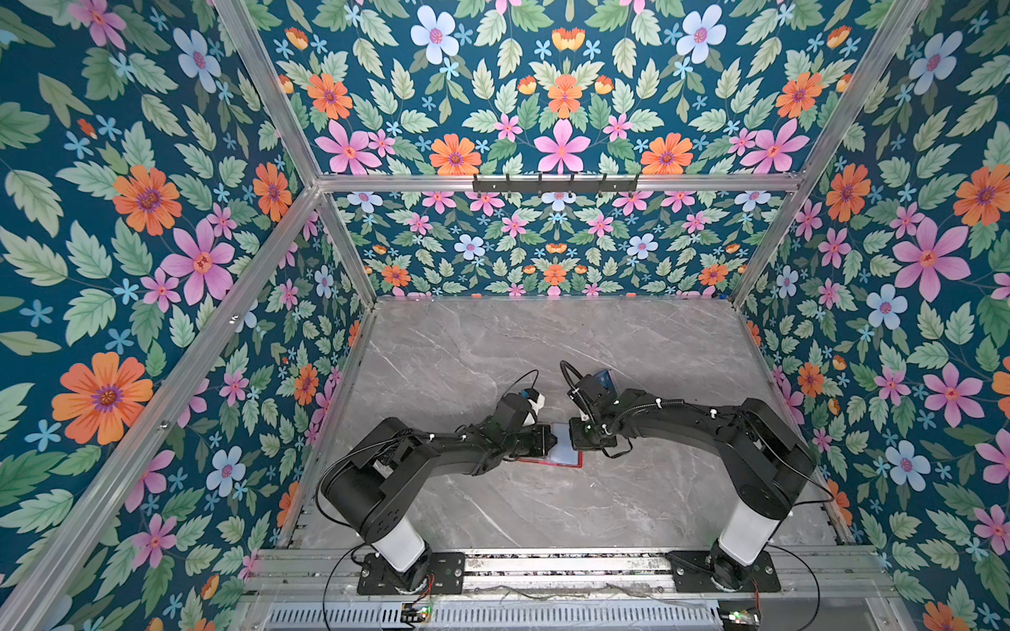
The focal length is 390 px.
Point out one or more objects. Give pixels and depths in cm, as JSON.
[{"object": "metal hook rail", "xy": [540, 187], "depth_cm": 94.4}, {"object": "aluminium front rail", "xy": [271, 579], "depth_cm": 77.6}]
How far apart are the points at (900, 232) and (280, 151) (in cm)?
127.6
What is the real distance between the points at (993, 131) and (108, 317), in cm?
128.2
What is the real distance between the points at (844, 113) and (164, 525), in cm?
145.5
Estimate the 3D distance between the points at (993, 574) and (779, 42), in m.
0.959
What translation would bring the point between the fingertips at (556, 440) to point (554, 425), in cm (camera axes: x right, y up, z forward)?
-0.3, 2.7, 3.3
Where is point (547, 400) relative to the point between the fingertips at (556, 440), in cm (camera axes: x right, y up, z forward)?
-1.8, 7.7, 10.0
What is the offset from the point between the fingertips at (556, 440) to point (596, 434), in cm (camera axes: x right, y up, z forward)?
7.4, 4.7, -13.0
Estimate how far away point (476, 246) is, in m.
1.121
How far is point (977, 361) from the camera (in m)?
0.597
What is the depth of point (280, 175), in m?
0.851
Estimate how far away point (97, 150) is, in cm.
50.4
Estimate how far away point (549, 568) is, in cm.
77.1
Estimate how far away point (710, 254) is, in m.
1.145
